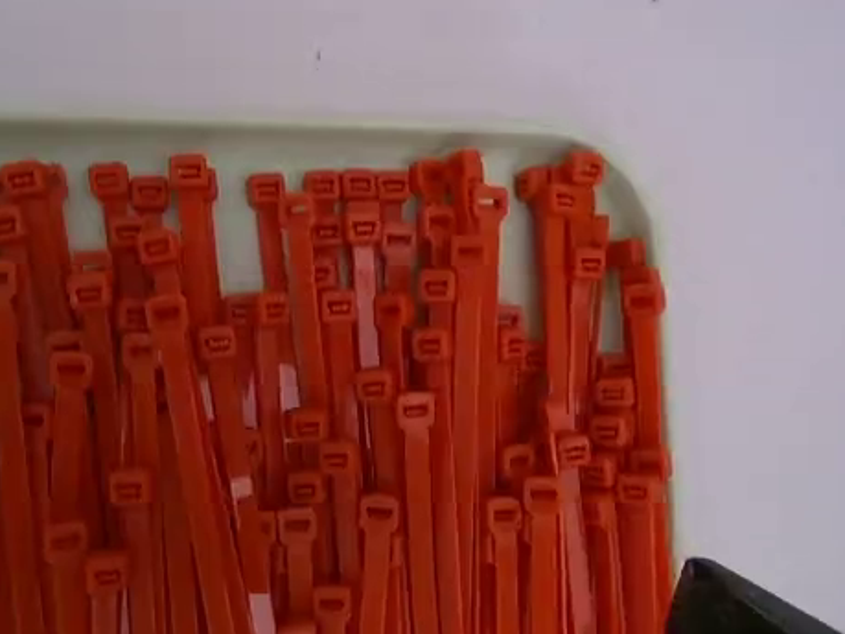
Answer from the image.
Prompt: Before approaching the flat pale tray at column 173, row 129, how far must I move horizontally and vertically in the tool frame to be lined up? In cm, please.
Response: left 3.7 cm / up 4.1 cm

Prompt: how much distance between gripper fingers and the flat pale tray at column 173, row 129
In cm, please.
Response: 12.7 cm

